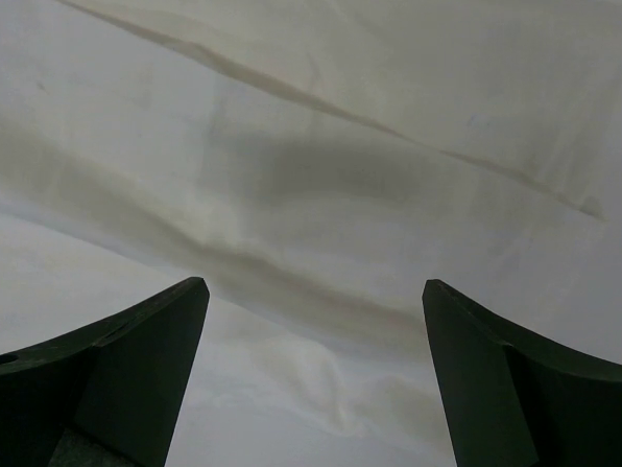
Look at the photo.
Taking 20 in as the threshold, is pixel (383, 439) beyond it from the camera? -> No
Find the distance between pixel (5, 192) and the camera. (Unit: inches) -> 7.1
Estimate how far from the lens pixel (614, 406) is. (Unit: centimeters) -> 4.8
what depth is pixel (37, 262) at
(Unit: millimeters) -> 195
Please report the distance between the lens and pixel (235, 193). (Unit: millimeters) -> 189
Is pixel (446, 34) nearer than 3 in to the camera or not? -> No
